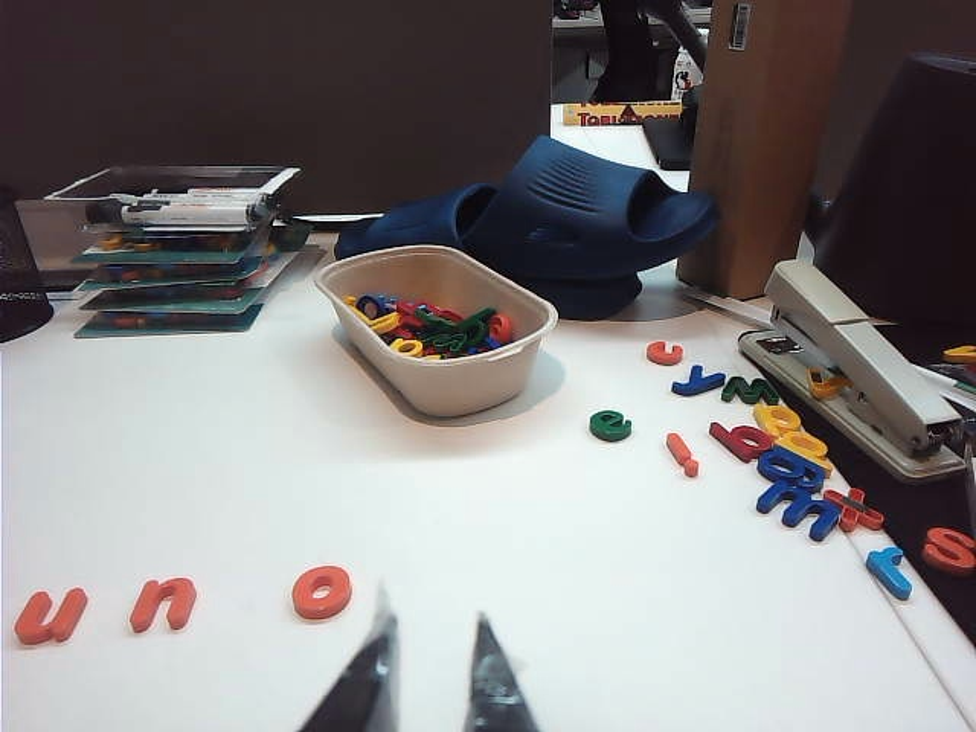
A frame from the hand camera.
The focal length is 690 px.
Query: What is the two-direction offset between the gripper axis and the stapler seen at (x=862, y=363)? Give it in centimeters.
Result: right 20.1 centimetres, then down 11.5 centimetres
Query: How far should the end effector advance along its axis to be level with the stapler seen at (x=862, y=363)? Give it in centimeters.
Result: 26.3 centimetres
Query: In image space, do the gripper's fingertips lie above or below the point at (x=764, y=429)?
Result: below
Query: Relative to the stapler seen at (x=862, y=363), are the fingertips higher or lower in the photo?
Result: lower
